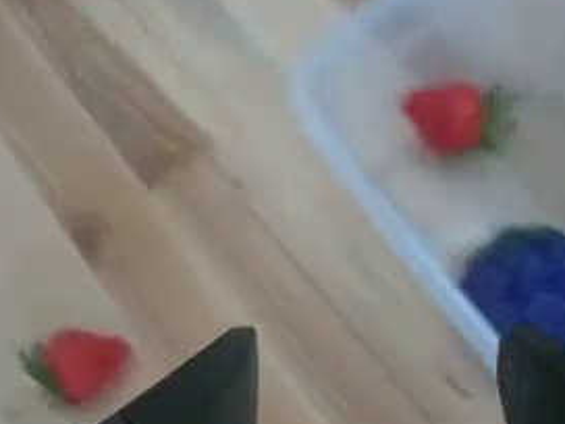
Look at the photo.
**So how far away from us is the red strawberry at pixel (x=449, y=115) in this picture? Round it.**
28 centimetres.

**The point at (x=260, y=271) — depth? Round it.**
30 centimetres.

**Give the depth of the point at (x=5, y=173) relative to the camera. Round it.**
35 centimetres.

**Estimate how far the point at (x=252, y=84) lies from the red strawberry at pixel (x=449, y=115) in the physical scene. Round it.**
10 centimetres.

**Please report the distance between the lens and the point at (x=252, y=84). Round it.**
34 centimetres.

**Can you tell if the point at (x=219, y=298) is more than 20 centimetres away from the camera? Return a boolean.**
True

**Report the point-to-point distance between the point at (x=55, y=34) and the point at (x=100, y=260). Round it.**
13 centimetres.

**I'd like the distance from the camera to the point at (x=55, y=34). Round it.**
37 centimetres.

